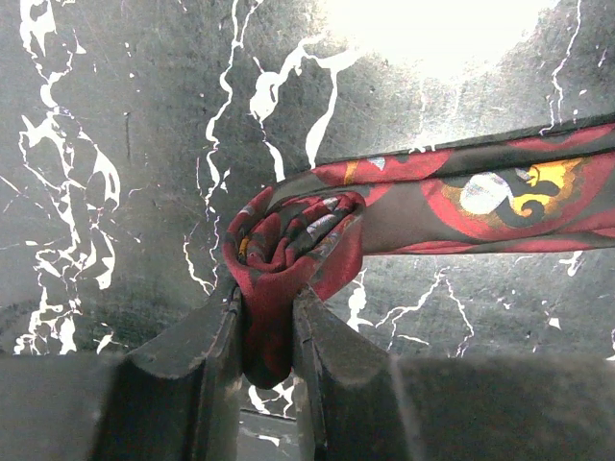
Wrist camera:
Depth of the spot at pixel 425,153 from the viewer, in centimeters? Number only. 18.2
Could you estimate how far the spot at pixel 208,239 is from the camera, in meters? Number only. 0.209
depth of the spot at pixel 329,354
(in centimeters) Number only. 7.7
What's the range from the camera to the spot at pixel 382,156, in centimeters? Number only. 18.7
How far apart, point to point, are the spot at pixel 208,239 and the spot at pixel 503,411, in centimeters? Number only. 18.7
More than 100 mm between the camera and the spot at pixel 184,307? Yep
